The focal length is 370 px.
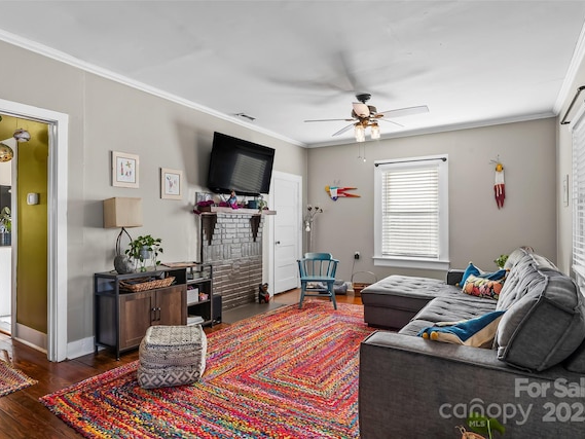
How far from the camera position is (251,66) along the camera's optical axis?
3369 mm

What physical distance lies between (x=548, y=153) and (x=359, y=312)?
10.6 ft

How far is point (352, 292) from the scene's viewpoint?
240 inches

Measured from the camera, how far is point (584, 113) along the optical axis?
2978mm

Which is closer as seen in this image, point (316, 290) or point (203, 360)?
point (203, 360)

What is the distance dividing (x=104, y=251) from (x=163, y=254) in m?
0.71

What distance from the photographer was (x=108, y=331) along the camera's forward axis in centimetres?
332

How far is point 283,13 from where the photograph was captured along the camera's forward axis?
99.3 inches

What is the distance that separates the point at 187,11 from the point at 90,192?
1.85 meters

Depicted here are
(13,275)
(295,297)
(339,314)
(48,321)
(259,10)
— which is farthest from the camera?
(295,297)

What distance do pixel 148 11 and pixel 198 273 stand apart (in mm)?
2698

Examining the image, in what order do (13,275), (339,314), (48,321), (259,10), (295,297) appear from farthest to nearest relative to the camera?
(295,297)
(339,314)
(13,275)
(48,321)
(259,10)

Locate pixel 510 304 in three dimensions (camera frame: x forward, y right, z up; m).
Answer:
(2.25, 1.31, -0.51)

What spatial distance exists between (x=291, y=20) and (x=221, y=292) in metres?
3.37

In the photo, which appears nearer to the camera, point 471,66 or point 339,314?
point 471,66

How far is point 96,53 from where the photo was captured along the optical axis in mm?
3146

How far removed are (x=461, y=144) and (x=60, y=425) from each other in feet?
18.2

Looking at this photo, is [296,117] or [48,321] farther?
[296,117]

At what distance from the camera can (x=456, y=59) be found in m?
3.23

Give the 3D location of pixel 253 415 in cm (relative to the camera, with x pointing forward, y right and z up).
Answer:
(228, -24, -119)

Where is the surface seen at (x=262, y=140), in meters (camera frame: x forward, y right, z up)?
(5.77, -0.46, 1.22)

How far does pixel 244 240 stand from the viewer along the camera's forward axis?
17.3 ft

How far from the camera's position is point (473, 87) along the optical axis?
3.94 metres
